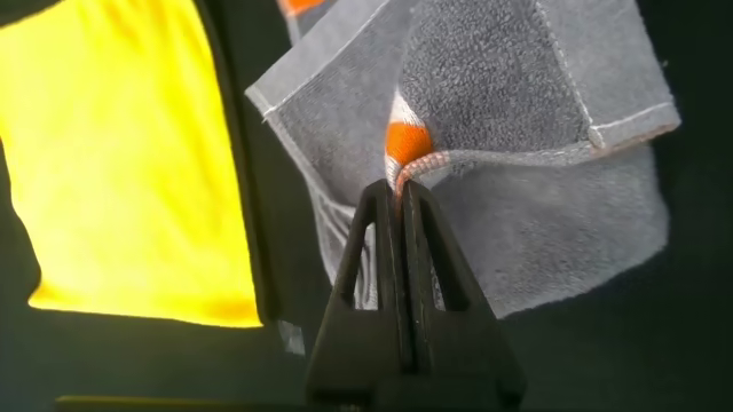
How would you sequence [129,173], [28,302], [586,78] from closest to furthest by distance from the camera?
1. [586,78]
2. [129,173]
3. [28,302]

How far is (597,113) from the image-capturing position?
0.509 ft

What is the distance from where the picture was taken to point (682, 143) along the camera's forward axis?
0.560 ft

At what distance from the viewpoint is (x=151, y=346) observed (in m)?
0.358

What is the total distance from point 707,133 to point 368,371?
19.2cm

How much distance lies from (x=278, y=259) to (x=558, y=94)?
208mm

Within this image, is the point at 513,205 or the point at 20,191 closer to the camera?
the point at 513,205

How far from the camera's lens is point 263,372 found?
30.7 centimetres

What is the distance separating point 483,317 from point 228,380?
310 millimetres

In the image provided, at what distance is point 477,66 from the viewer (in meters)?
0.165

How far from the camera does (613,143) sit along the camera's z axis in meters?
0.155

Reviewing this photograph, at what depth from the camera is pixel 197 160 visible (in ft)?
0.912

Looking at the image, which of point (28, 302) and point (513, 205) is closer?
point (513, 205)

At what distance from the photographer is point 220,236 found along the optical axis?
0.286 m

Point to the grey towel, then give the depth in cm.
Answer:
[515,103], 16.5 cm

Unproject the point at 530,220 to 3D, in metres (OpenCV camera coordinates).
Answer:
(0.080, 0.005, 0.178)

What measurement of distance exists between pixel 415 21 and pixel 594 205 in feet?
0.392

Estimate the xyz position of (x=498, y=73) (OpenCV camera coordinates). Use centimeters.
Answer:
(6.0, -6.0, 16.4)
